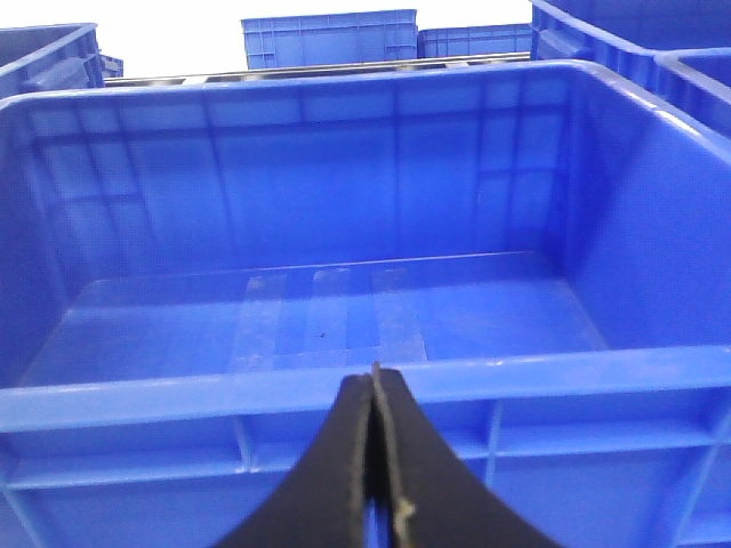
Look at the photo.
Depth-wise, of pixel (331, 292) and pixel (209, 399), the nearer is pixel (209, 399).
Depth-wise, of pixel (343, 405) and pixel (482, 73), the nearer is pixel (343, 405).
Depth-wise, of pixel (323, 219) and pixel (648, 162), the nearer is pixel (648, 162).
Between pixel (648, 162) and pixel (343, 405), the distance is 27.3 cm.
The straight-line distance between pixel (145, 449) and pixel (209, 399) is 3.1 cm.
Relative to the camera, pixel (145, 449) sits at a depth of 16.1 cm.
